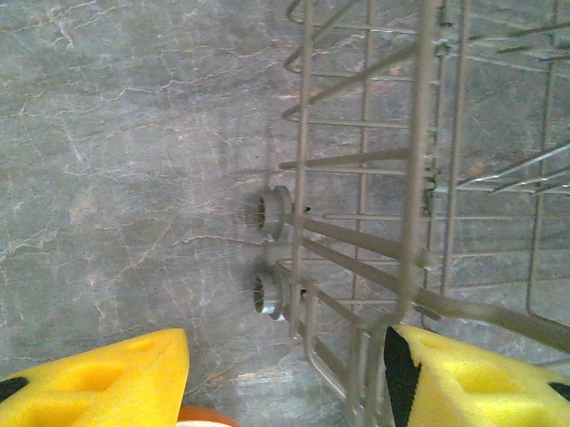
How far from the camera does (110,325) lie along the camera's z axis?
218 mm

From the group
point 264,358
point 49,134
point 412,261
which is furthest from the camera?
point 264,358

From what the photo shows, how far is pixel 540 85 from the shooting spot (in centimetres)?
32.0

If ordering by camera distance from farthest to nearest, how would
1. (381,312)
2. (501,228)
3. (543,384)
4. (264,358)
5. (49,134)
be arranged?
(501,228) → (381,312) → (264,358) → (49,134) → (543,384)

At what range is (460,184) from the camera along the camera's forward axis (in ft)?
0.971

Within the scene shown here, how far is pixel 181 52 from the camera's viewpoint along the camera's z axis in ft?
0.719

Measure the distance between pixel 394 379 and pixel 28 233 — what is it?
0.690ft

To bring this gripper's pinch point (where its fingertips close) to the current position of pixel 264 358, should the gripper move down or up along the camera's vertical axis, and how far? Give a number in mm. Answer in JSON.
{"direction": "down", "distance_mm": 69}

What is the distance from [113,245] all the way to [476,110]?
0.303 meters

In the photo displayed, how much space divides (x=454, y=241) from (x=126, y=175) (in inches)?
10.40

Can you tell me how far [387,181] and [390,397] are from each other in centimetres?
20.8

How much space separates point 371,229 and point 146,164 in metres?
0.170

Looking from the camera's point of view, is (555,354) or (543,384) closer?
(543,384)

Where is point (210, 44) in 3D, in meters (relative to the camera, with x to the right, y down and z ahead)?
(-0.045, -0.109, 0.224)

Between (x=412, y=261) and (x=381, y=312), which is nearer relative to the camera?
(x=412, y=261)

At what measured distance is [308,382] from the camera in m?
0.266

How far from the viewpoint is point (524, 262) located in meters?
0.330

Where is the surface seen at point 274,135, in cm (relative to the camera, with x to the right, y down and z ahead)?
(-0.4, -5.5, 24.3)

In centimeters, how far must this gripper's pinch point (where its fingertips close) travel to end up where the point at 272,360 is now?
17.7

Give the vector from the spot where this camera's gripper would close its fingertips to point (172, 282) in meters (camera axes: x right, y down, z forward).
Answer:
(-0.072, 0.010, 0.135)

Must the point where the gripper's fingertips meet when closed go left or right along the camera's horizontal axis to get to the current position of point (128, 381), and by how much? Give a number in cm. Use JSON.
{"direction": "left", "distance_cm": 3.0}

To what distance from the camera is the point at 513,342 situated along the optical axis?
333mm

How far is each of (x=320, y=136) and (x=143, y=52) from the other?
127 mm

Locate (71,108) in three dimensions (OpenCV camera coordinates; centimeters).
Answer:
(-12.2, -6.1, 20.2)

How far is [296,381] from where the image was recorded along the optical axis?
0.262 metres

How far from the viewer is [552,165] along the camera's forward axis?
332mm
